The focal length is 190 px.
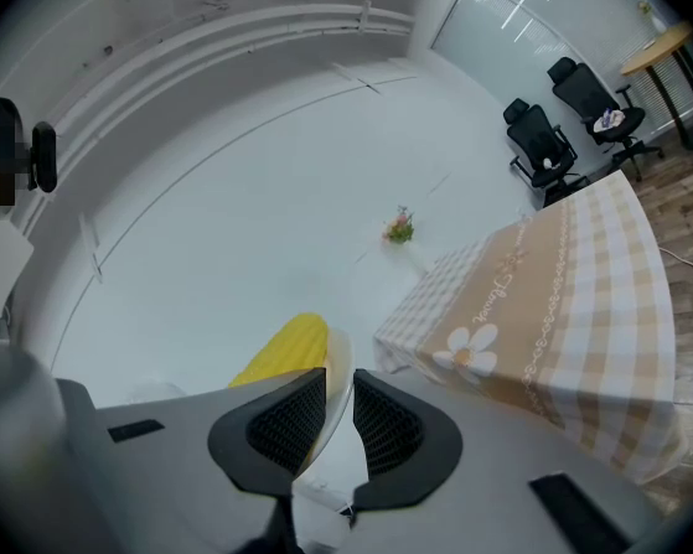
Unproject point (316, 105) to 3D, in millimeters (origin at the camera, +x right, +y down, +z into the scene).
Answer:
(-222, -1284, 1107)

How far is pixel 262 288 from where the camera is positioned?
2.748ft

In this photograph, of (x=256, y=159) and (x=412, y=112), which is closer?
(x=256, y=159)

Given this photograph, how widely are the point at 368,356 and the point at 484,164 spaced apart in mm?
1867

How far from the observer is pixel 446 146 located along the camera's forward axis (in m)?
1.26

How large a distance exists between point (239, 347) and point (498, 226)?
1.89 meters

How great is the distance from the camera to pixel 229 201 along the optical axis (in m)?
0.88

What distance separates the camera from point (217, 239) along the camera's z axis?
833mm

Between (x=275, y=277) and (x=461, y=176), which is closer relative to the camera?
(x=275, y=277)

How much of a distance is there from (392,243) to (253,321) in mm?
804

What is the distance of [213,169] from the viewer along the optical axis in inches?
35.00

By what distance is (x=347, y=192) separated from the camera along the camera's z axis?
1.00 metres

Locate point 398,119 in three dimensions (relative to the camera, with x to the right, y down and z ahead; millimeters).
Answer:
(421, -1266, 1218)

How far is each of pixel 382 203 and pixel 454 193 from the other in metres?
0.60

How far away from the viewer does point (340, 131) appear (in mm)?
1084

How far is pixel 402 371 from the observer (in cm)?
83.5

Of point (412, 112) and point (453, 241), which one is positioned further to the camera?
point (412, 112)
